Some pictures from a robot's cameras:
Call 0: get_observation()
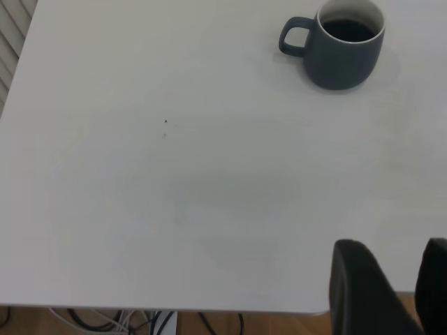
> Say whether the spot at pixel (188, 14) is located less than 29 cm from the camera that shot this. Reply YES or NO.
NO
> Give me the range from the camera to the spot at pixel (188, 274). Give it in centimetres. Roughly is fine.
The depth is 47 cm.
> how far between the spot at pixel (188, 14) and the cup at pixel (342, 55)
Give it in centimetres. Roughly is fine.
The distance is about 25 cm.
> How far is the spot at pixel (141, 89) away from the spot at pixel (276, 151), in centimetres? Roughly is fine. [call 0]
Roughly 20 cm.
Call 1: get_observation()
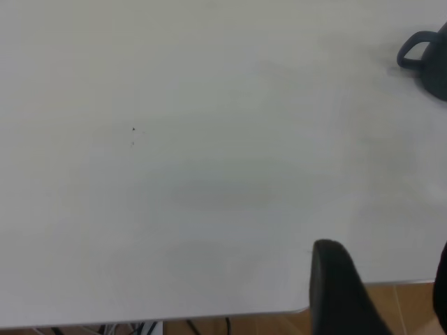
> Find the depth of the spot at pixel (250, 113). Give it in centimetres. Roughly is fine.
Looks like 56 cm.
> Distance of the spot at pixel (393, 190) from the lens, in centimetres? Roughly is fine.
That's 51 cm.
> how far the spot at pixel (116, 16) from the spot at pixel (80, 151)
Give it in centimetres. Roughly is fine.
Close to 23 cm.
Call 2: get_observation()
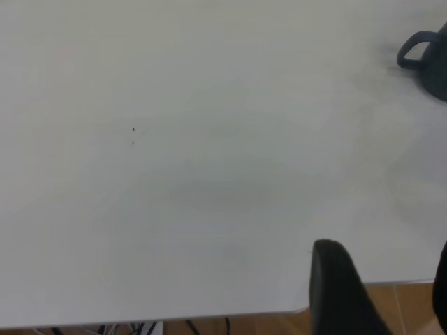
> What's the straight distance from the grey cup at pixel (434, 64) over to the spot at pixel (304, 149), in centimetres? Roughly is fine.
Around 19 cm.
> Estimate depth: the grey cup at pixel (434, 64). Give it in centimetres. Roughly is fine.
Approximately 53 cm.
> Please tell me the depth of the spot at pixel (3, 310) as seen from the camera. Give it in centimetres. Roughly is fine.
Estimated at 46 cm.
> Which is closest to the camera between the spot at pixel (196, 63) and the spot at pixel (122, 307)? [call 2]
The spot at pixel (122, 307) is nearer the lens.
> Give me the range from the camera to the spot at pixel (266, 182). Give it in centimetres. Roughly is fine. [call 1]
I'd say 52 cm.
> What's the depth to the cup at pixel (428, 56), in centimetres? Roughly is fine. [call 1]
It's roughly 54 cm from the lens.
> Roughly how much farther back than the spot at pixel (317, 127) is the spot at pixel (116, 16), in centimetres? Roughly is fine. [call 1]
Estimated 9 cm.
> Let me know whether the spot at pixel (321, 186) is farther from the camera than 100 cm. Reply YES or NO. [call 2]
NO
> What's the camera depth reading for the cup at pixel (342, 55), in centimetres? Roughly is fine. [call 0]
Approximately 51 cm.
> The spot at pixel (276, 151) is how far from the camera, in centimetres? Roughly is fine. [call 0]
The depth is 53 cm.
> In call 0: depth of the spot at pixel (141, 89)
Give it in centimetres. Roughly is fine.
Roughly 58 cm.
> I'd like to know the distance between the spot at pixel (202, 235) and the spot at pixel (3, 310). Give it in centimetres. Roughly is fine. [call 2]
About 22 cm.
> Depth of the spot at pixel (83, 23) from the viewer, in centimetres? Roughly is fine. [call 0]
That's 64 cm.
